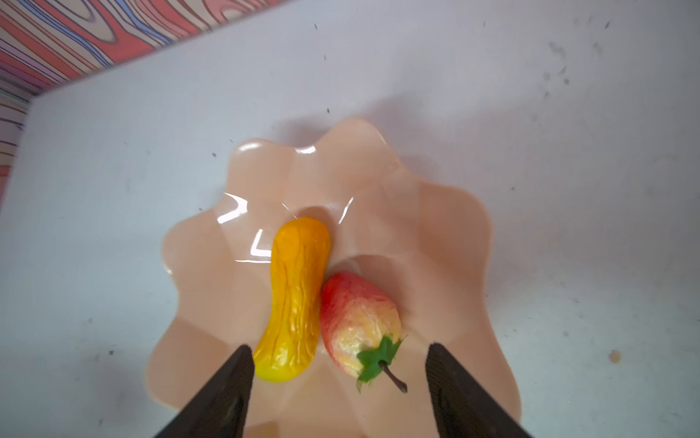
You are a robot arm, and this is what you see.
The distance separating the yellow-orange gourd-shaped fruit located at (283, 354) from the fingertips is 11 centimetres.
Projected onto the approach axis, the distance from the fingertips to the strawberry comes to 5 centimetres.
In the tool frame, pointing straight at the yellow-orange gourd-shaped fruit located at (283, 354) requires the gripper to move down.
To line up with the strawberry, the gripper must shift right.
